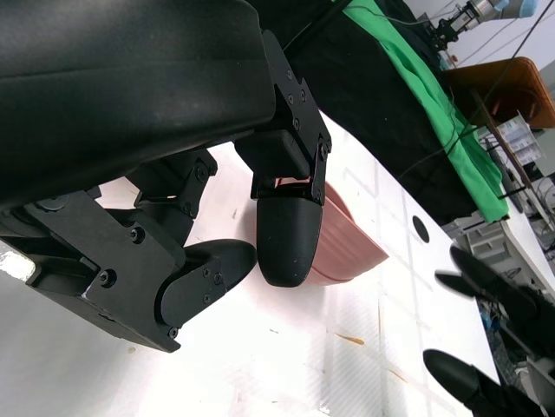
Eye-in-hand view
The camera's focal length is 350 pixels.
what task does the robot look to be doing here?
Grasping a pink container
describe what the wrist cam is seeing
A black robotic gripper is at a pink bowl-like container over a white table, with a second dark gripper at the right and a cluttered lab behind.
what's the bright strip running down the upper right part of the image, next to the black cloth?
It's a piece of green fabric or sheet.
Please report how much more distance separates the camera from the surface at (231, 369) than from the surface at (256, 58). I need it in centimeters.
15.9
